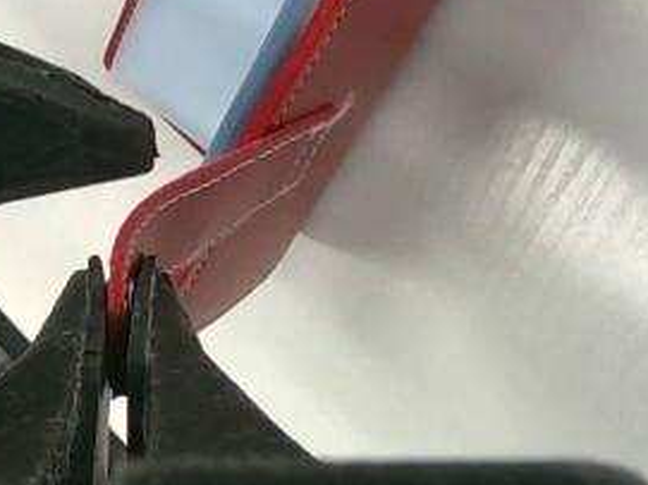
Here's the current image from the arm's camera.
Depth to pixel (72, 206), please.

I'd say 309 millimeters.

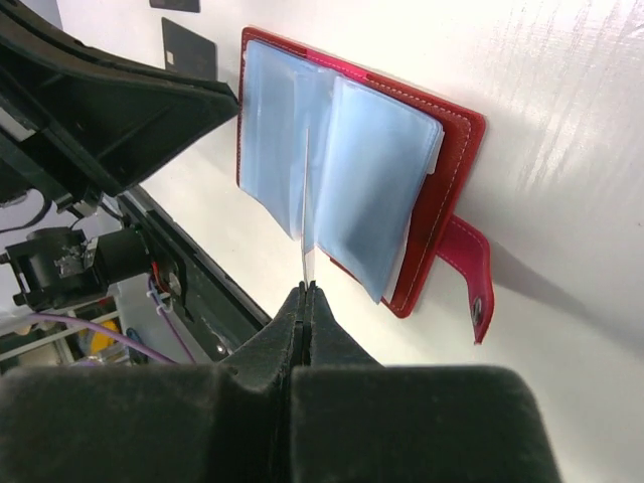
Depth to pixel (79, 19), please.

I'd say 460 millimeters.

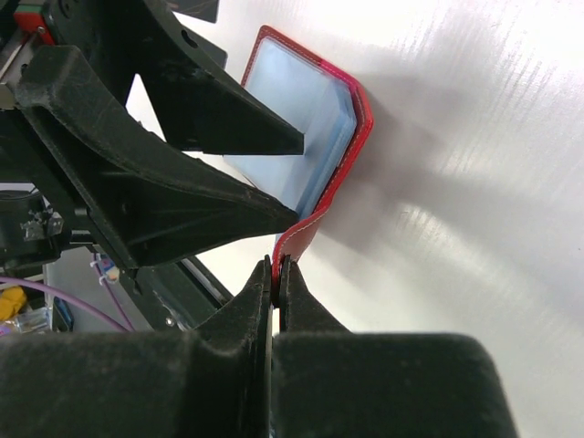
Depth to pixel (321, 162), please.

I'd say 163 millimeters.

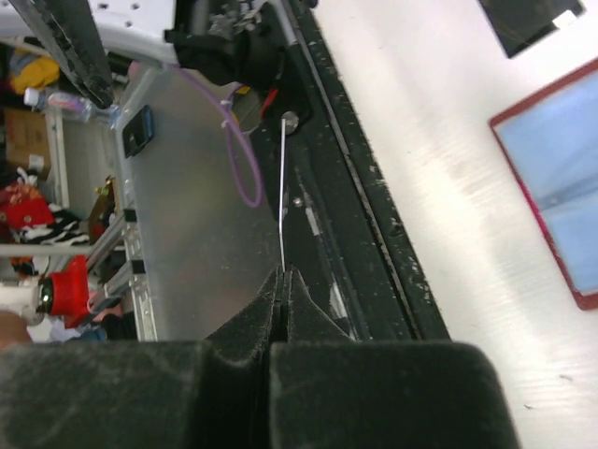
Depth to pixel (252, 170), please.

I'd say 510 millimeters.

